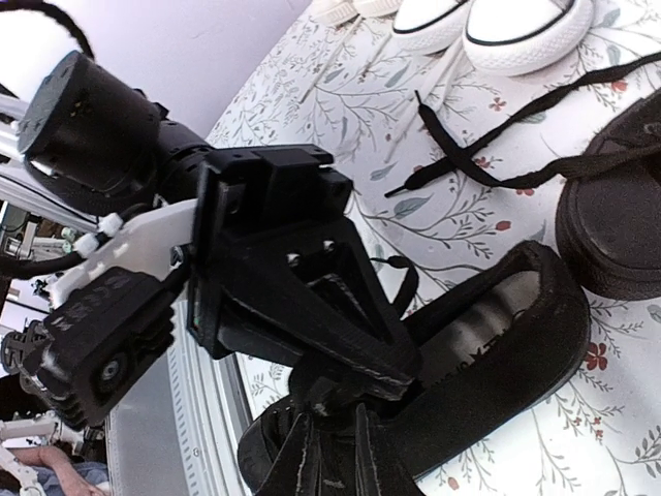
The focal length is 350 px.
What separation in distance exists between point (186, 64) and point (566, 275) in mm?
720

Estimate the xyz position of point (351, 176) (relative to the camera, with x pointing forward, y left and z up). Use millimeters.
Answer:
(298, -16, 60)

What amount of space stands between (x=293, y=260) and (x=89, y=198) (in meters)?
0.122

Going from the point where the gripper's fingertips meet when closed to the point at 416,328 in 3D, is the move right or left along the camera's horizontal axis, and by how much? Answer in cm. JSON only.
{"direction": "right", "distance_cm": 3.7}

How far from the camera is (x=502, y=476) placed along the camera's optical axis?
0.138m

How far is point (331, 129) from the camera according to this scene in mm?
345

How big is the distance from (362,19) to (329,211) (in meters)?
0.357

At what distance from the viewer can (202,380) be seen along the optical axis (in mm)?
364

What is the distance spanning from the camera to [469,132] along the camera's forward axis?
224 millimetres

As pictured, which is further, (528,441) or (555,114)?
(555,114)

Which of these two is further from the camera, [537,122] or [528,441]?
[537,122]

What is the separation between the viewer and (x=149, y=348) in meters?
0.104

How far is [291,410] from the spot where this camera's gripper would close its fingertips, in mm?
110

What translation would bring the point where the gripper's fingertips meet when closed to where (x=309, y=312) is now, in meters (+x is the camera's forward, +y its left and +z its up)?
(0.027, 0.009, 0.029)

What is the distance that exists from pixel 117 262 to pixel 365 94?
286mm

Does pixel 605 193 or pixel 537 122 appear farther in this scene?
pixel 537 122

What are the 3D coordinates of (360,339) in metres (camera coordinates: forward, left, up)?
(0.124, -0.010, -0.034)

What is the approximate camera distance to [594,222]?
0.113 meters

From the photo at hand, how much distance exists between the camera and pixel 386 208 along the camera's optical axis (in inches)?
10.12

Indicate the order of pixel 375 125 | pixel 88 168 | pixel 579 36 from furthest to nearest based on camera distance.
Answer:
pixel 375 125 > pixel 579 36 > pixel 88 168

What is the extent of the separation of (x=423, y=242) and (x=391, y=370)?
0.396 feet

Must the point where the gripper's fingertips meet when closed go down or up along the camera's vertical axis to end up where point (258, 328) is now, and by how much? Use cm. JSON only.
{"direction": "up", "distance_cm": 2.0}

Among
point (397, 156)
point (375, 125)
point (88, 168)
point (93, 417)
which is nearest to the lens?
point (93, 417)

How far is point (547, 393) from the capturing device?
0.405 feet

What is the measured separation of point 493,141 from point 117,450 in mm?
800

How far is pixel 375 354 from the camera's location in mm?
121

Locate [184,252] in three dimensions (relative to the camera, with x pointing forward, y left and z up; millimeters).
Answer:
(138, 62, -3)
